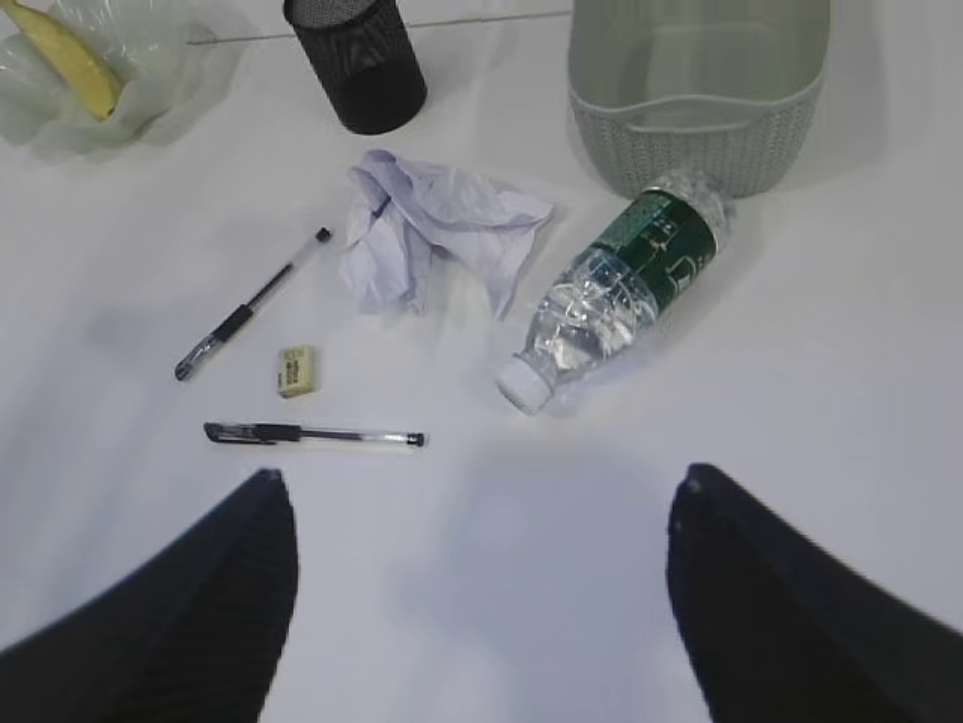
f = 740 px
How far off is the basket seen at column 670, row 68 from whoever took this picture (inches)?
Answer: 22.3 in
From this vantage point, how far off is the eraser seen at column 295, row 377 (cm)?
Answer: 48.7 cm
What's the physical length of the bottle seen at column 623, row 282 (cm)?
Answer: 17.5 cm
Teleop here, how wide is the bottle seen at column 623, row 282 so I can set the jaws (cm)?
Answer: 5.8 cm
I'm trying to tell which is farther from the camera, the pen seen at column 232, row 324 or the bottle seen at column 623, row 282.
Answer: the pen
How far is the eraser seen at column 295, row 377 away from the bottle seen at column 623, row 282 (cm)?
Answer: 22.2 cm
